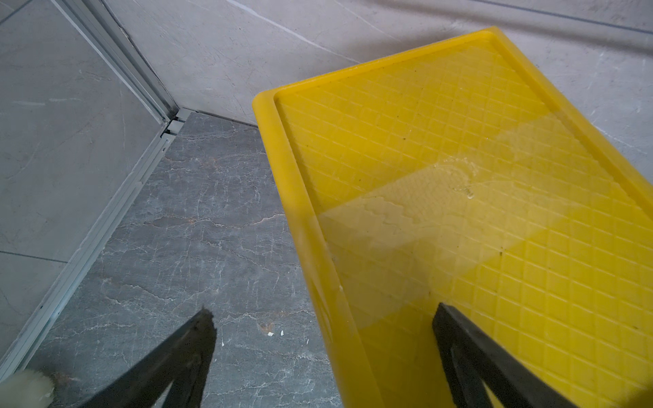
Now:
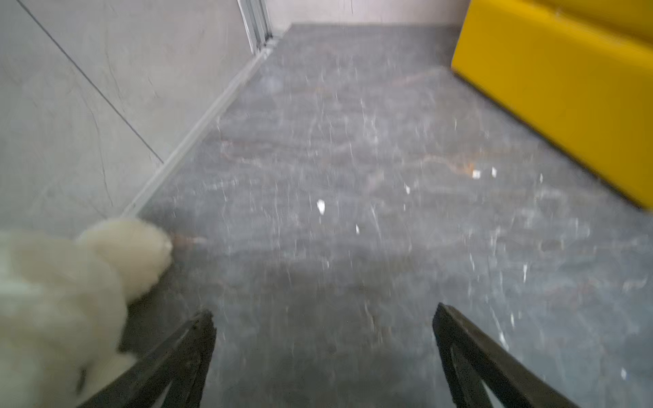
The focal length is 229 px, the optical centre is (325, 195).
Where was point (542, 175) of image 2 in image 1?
[308, 340]
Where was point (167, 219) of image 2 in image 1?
[53, 357]
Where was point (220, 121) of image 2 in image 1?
[104, 251]
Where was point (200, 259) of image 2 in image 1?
[74, 394]
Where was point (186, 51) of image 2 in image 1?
[76, 164]
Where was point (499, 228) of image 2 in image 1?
[265, 382]
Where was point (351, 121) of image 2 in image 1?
[205, 266]
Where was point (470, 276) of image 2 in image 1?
out of view
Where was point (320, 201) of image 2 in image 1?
hidden
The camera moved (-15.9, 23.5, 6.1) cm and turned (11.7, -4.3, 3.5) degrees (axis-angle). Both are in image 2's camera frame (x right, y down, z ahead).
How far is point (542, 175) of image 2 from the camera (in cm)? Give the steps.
In image 1: (308, 340)
Lens distortion: small, but non-square pixels can throw off triangulation
Estimated depth ~ 18.0 cm
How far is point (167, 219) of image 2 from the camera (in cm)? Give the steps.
In image 1: (53, 357)
Lens distortion: small, but non-square pixels can throw off triangulation
Estimated depth ~ 18.9 cm
